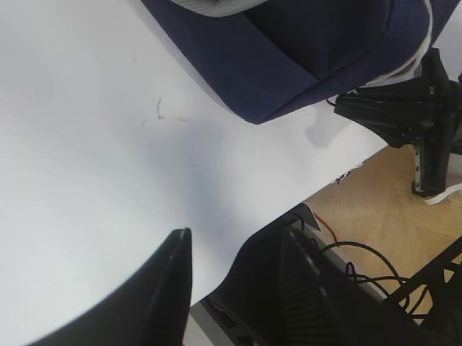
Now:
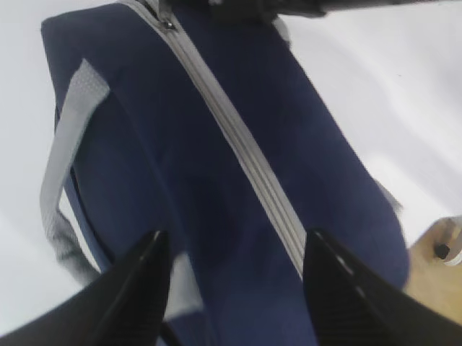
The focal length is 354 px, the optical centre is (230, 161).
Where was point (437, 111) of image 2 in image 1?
out of view
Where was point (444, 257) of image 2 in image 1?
[425, 196]
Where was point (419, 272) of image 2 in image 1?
[399, 207]
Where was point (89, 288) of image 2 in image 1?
on the gripper
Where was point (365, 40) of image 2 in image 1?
out of view
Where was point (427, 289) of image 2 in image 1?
[403, 223]
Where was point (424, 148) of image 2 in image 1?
[452, 32]
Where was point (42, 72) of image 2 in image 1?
out of view
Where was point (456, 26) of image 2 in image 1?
out of view
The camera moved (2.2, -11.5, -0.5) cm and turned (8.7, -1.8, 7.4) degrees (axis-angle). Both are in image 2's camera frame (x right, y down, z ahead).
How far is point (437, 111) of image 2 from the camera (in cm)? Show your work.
Match in image 1: out of view, so can't triangulate
Estimated depth ≈ 49.6 cm
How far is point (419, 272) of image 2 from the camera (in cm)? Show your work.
Match in image 1: (399, 207)
Lens distortion: small
Corrected for the turn = (399, 207) rotated by (-8.7, 1.8, -7.4) degrees = (426, 240)
Disparity in y = 240 - 272 = -32 px
Pixels from centre = 240 - 161 = 79 px
Depth = (focal length · move down - pixels from centre · move ahead) / disparity = (354 · (-11.5) - 79 · (-0.5)) / (-32) = (-4071 - (-39.5)) / (-32) = -4031.5 / (-32) = 126.0 cm
